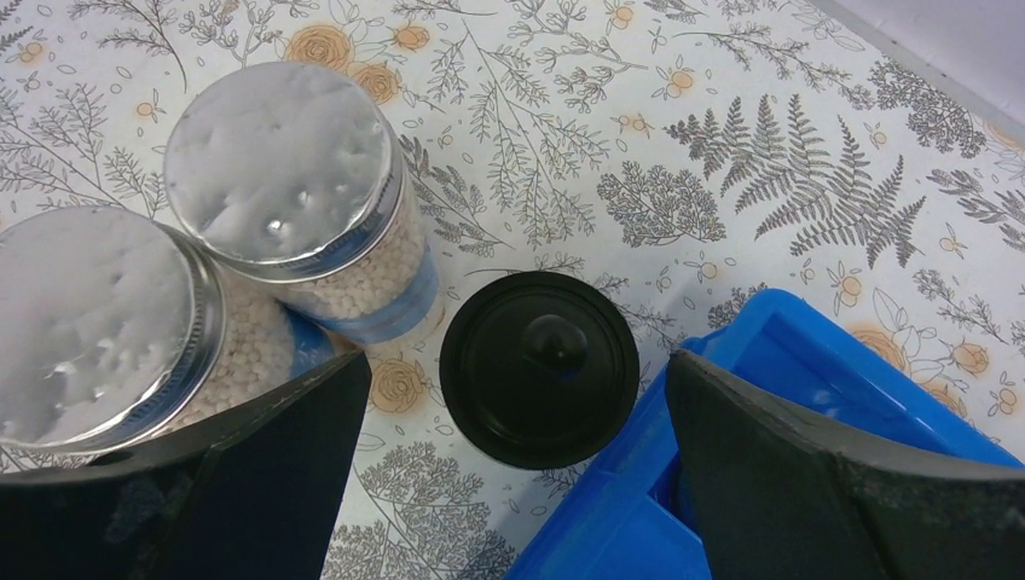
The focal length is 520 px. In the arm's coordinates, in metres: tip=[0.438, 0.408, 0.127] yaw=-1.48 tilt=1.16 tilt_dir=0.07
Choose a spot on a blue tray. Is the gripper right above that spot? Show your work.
Blue tray: at (820, 377)
Going straight down, the gripper lands at: (514, 359)
Error right in the image ≈ 0.124 m
Error up in the image ≈ 0.001 m
Image right, in the arm's axes = (cos(yaw), sin(yaw)) = (cos(-1.48), sin(-1.48)) = (0.091, -0.996)
Image up, in the arm's axes = (-sin(yaw), cos(yaw)) = (0.996, 0.091)
Move = error right × image right + error up × image up = 0.124 × (0.091, -0.996) + 0.001 × (0.996, 0.091) = (0.012, -0.123) m
Target = tip + move = (0.438, 0.408) + (0.012, -0.123) = (0.450, 0.285) m
Length of the move = √(0.012² + (-0.123)²) = 0.124 m
Lined up (within 0.02 m)? 0.124 ≥ 0.02, so no
